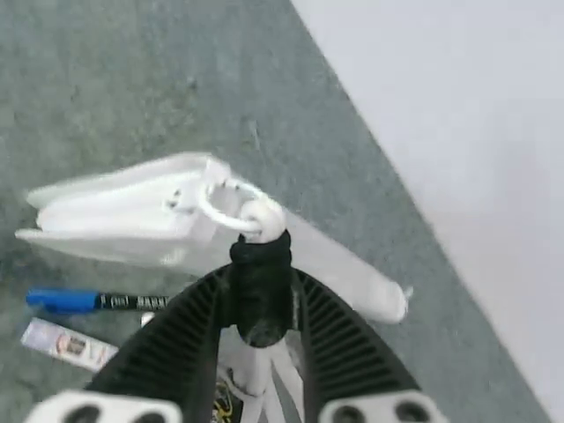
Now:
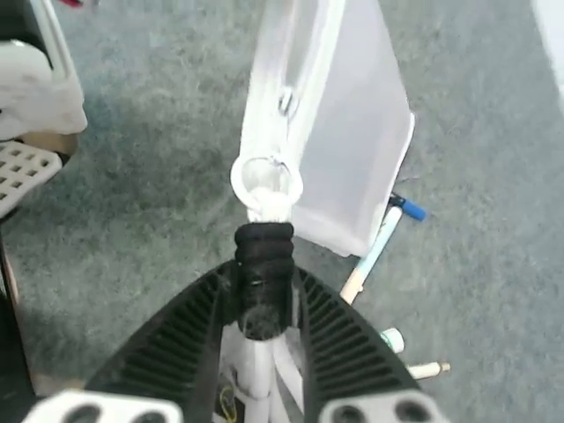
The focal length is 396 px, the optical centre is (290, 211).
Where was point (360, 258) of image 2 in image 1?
hidden
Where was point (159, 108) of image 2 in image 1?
out of view
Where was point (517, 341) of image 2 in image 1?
hidden
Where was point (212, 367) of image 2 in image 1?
on the gripper
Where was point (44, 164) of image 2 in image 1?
out of view
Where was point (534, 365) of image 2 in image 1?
hidden
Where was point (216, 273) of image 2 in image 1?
on the gripper
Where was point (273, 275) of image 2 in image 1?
moved
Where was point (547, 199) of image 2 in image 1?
[359, 231]
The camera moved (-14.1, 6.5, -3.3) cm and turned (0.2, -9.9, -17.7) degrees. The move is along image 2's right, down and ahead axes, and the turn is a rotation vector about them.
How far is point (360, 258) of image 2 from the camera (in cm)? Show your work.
Same point in image 1: hidden, so can't triangulate
Depth by eye ≈ 33.3 cm
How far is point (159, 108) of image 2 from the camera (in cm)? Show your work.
Same point in image 1: out of view, so can't triangulate
Depth by eye ≈ 29.7 cm
